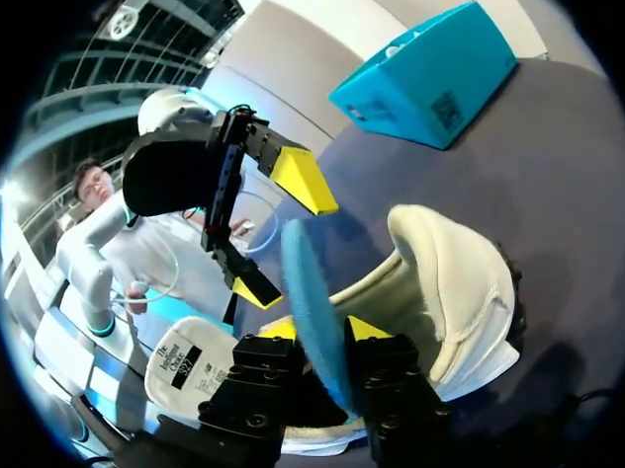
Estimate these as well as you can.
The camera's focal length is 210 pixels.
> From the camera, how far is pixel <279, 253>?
The depth is 52.6 centimeters.
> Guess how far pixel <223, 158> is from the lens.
I'd estimate 14.5 centimeters.
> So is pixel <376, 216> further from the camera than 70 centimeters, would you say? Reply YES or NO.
NO.
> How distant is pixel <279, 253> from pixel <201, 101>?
Around 149.6 centimeters.
